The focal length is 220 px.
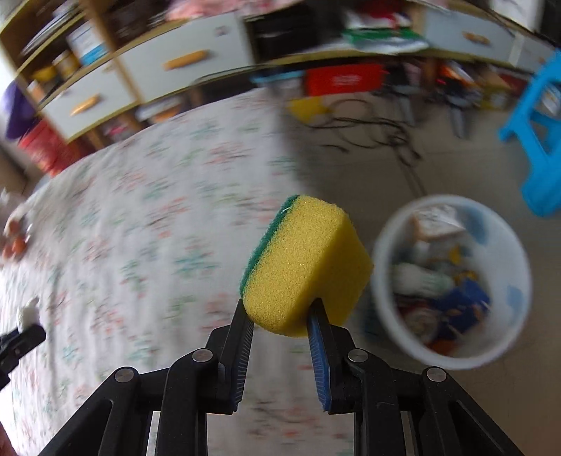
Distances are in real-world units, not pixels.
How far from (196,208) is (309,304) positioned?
206 mm

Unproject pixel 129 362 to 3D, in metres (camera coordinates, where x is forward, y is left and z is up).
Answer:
(0.202, 0.164, -0.141)

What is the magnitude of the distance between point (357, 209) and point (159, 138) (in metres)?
0.448

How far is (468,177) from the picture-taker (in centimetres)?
52.9

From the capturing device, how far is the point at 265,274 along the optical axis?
0.109m

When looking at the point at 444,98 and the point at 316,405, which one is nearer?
the point at 316,405

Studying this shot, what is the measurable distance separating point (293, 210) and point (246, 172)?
0.177 m

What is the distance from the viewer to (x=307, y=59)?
56.8 cm

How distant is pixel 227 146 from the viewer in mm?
299

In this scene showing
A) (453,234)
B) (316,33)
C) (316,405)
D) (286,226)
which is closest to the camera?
(286,226)

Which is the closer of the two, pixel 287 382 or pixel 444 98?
pixel 287 382

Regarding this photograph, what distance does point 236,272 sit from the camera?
228 millimetres

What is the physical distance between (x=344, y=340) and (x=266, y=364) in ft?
0.434

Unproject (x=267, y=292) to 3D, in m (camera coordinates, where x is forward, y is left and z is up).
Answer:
(0.106, 0.005, -0.026)

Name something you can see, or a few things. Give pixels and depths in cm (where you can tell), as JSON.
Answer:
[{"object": "bin", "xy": [452, 354]}, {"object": "sponge", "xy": [305, 267], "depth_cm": 10.5}, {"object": "stool", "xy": [541, 190]}, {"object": "cloth", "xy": [140, 228], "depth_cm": 27.3}]

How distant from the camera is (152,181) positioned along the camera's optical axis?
0.302 m

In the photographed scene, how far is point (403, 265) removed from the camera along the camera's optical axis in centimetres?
24.7

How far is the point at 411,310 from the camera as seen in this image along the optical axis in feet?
0.819
